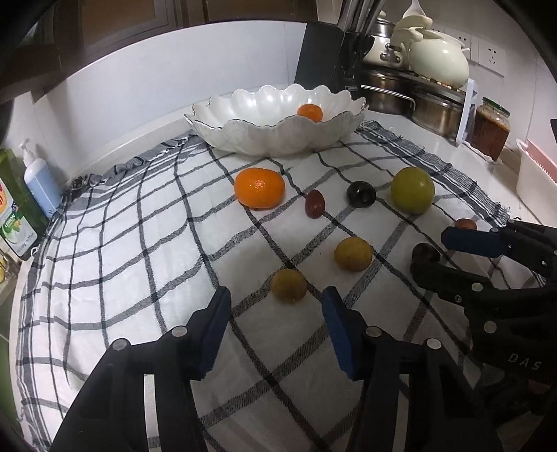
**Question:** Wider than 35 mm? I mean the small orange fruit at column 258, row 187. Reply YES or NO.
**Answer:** YES.

